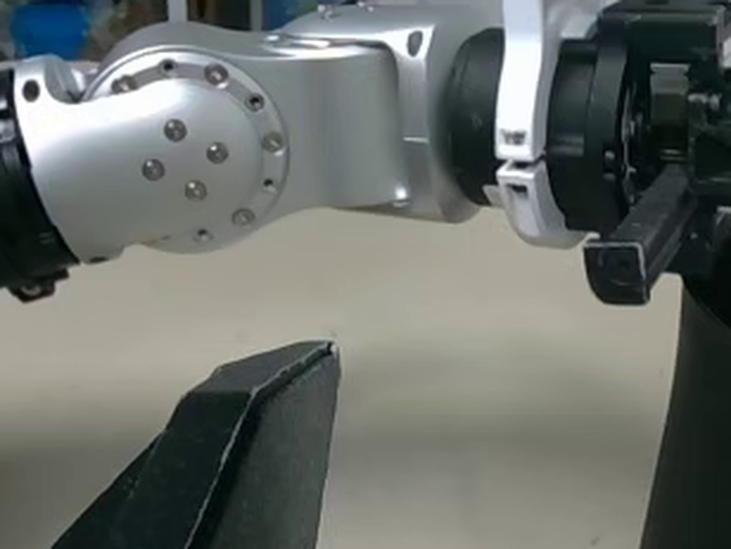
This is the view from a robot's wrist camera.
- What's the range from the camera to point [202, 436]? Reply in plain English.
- Point [202, 436] sits about 7.7 centimeters away.
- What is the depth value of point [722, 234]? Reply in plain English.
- That's 22.1 centimeters.
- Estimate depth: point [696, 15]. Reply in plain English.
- About 20.2 centimeters.
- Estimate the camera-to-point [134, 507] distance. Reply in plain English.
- Its depth is about 7.1 centimeters.
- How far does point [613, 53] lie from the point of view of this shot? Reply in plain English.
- Looks like 20.6 centimeters.
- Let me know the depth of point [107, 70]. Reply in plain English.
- 23.6 centimeters, roughly.
